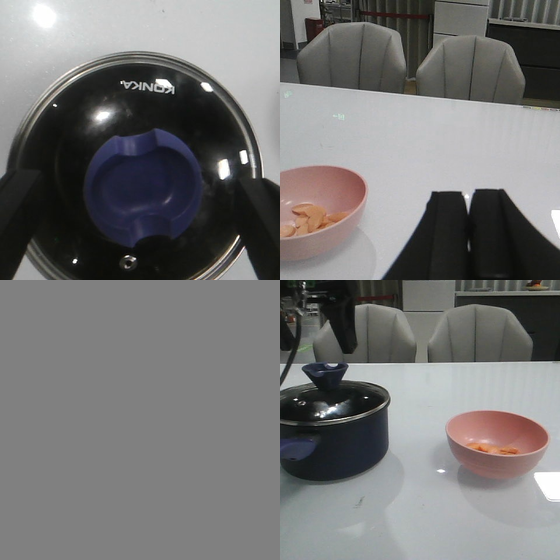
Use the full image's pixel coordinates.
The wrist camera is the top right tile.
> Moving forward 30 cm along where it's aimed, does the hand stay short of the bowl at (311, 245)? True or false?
False
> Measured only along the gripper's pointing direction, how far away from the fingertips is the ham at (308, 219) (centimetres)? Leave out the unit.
19.2
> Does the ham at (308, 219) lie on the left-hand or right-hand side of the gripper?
left
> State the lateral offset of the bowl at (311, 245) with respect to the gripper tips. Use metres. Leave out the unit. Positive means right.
-0.148
